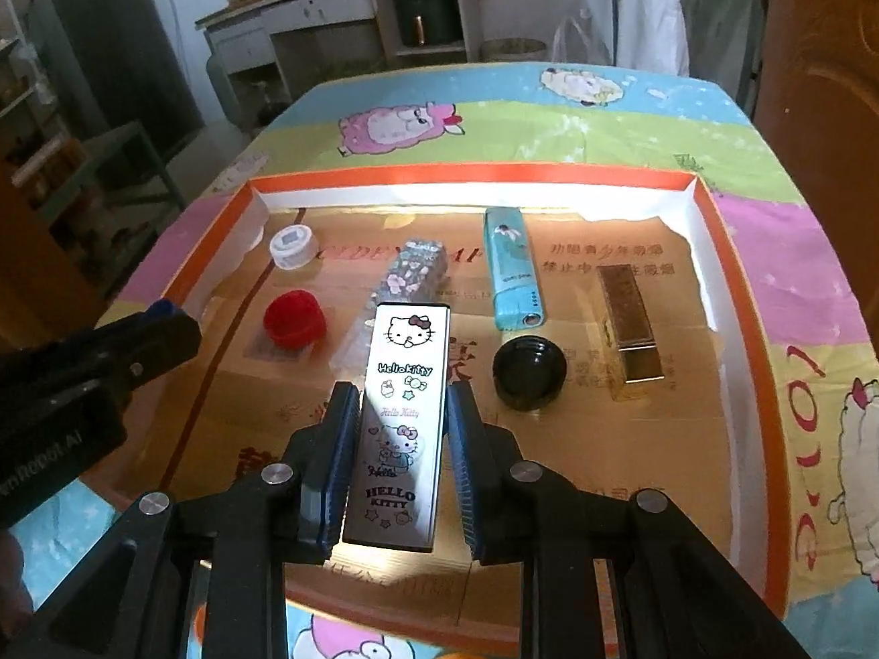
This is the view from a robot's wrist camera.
Would a 0.061 m slot accommodate the white cap at [293, 245] widthwise?

yes

Which one is more distant from the lens: the black cap at [530, 372] or the red cap at [294, 321]? Answer in a sentence.

The red cap is the farther one.

Which of the gold box at [628, 327] and the floral lighter at [410, 270] is at the front, depth-wise? Tell me briefly.

Closer: the gold box

Which is nearer to the camera, would you say: the white Hello Kitty case at [403, 418] or the colourful cartoon cloth at [547, 130]? Tell me briefly.

The white Hello Kitty case, I think.

